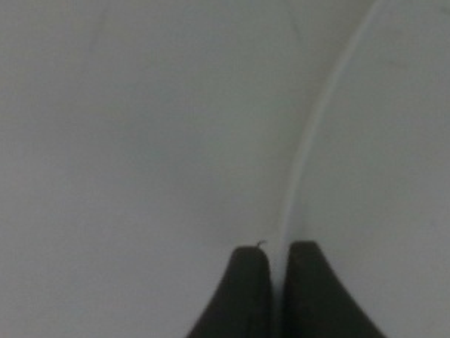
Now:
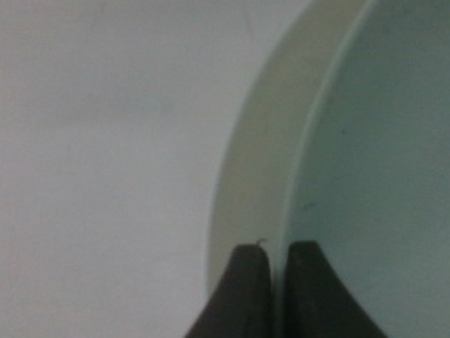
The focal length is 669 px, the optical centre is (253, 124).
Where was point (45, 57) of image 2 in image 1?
[61, 75]
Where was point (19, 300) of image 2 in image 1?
out of view
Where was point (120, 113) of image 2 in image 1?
[162, 138]
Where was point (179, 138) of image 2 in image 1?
[237, 161]
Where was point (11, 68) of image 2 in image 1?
[19, 95]
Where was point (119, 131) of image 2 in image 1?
[162, 160]
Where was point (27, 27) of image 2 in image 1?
[34, 38]
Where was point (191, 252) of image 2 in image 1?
hidden
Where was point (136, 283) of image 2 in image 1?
hidden
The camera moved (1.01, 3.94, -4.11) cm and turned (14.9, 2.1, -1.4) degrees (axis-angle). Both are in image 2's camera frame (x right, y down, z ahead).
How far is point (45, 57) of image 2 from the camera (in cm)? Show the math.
Same point in image 1: (61, 75)
Lens distortion: small
Without the rotation = (61, 75) rotated by (-14.9, -2.1, 1.4) degrees = (30, 246)
Disparity in y = 246 − 57 = 189 px
Pixels from centre = 246 − 124 = 122 px
Depth = (focal length × move down − pixels from centre × move ahead) / disparity = (669 × 3.94 − 122 × (-4.11)) / 189 = (2635.86 − (-501.42)) / 189 = 3137.28 / 189 = 16.6 cm
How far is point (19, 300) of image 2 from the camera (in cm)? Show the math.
Same point in image 1: out of view, so can't triangulate
Estimated depth ≈ 15.8 cm
